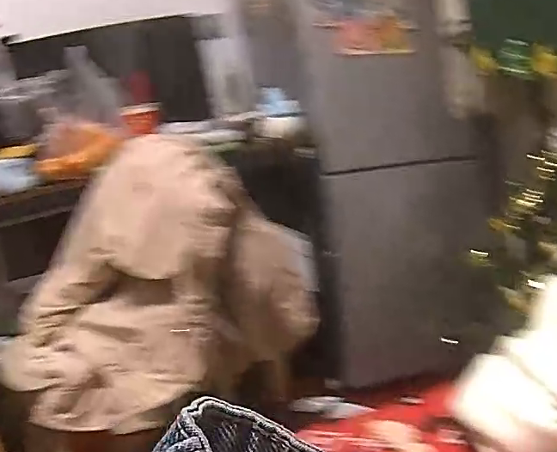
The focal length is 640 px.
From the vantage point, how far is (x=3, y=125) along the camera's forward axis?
1582 mm

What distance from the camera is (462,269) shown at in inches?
70.71

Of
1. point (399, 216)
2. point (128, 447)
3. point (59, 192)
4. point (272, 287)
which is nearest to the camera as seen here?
point (128, 447)

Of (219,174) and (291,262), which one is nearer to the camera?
(219,174)

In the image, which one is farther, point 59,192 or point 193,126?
point 193,126

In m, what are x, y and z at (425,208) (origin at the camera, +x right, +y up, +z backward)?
(0.407, 0.062, -1.740)

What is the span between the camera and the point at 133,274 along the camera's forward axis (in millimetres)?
1050

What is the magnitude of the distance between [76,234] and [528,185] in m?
1.111

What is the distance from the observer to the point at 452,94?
61.85 inches

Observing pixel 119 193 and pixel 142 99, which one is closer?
pixel 119 193

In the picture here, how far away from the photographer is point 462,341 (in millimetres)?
1741

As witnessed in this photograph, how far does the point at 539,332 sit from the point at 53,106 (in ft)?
4.485

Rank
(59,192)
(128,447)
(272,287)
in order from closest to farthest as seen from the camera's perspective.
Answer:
(128,447)
(272,287)
(59,192)

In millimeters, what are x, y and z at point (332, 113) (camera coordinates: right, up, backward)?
(146, 293, -1637)

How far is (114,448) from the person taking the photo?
40.40 inches

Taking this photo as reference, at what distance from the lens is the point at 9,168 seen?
145.0 cm

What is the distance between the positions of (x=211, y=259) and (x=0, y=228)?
1026 mm

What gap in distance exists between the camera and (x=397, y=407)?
0.634 metres

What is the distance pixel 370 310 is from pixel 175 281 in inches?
31.82

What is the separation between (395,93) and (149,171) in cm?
82.2

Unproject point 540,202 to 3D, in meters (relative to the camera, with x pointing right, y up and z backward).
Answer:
(0.662, 0.093, -1.524)

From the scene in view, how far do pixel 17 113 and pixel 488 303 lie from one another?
133.3 centimetres

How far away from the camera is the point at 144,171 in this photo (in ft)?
3.682
